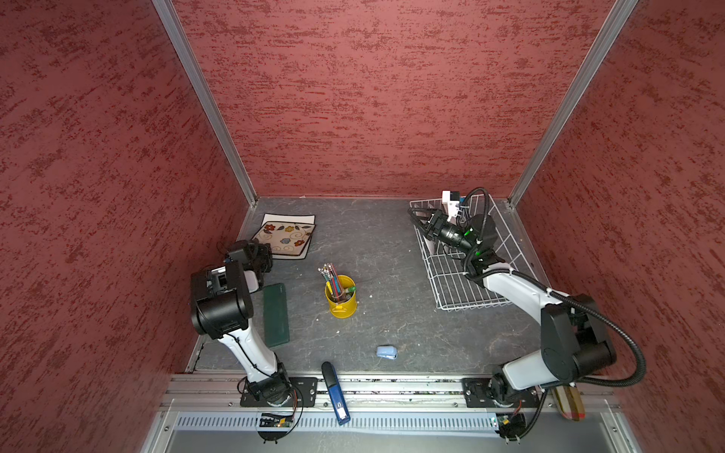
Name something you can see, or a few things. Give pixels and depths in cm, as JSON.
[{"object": "coloured pencils bundle", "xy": [338, 292], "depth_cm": 84.2}, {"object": "yellow pencil cup", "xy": [344, 309], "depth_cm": 82.7}]
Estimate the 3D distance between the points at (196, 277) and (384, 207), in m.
0.816
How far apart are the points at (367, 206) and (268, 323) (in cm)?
61.8
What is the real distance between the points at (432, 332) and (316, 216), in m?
0.646
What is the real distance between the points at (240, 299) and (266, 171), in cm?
78.4
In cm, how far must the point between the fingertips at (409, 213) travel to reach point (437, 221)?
9.9
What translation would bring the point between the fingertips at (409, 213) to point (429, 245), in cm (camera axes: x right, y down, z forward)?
8.8, 10.6, 15.8
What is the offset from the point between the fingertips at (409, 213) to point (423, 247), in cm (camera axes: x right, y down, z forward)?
7.1, 11.1, 16.4
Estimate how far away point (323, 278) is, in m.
0.813
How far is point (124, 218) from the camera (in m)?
0.619
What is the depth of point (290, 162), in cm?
113.2
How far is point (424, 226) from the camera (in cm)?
70.6
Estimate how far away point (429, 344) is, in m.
0.844
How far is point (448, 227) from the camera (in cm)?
72.6
